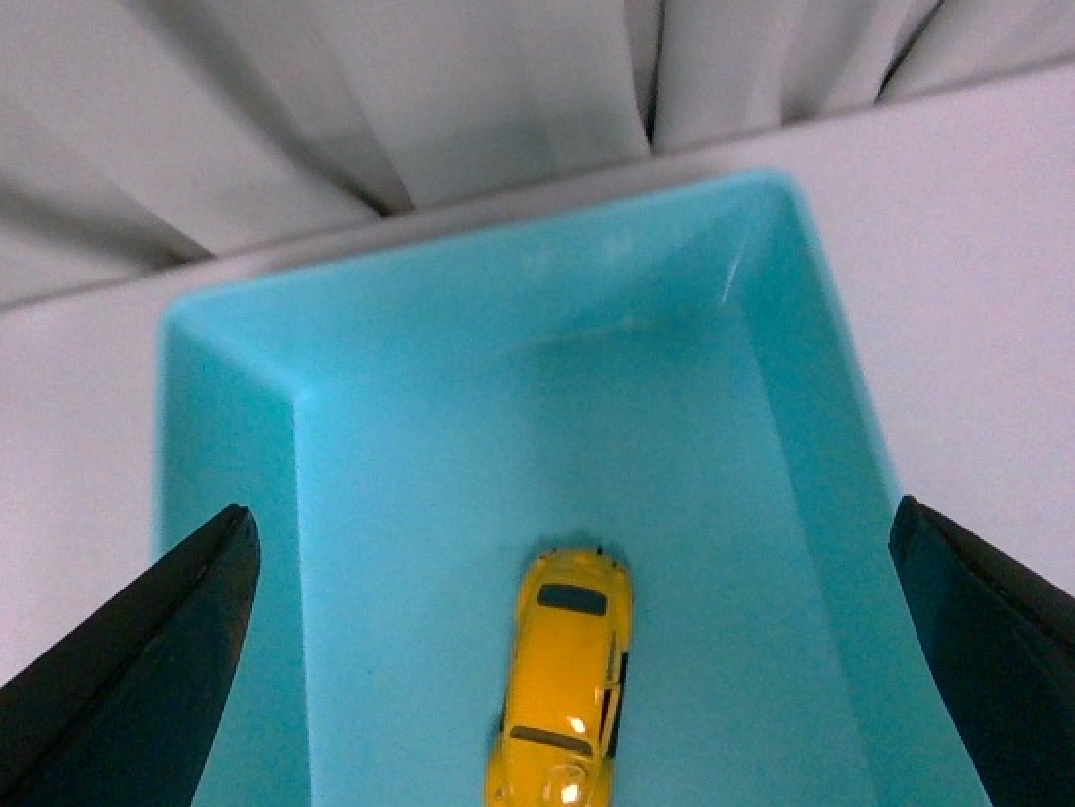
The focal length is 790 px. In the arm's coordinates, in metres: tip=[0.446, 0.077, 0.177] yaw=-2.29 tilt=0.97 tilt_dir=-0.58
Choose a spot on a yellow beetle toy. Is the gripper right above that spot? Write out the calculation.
Yellow beetle toy: at (569, 674)
Where the gripper would land: (620, 640)
Offset right in the image ~ -0.019 m
Offset up in the image ~ -0.012 m
Image right, in the arm's axes = (cos(yaw), sin(yaw)) = (cos(-2.29), sin(-2.29)) = (-0.659, -0.752)
Image up, in the arm's axes = (-sin(yaw), cos(yaw)) = (0.752, -0.659)
Move = offset right * image right + offset up * image up = -0.019 * (-0.659, -0.752) + (-0.012) * (0.752, -0.659) = (0.003, 0.022) m
Goal = tip + move = (0.446, 0.077) + (0.003, 0.022) = (0.449, 0.099) m
Length of the move = sqrt(0.003**2 + 0.022**2) = 0.022 m
Lined up (within 0.02 m)? 0.022 >= 0.02, so no
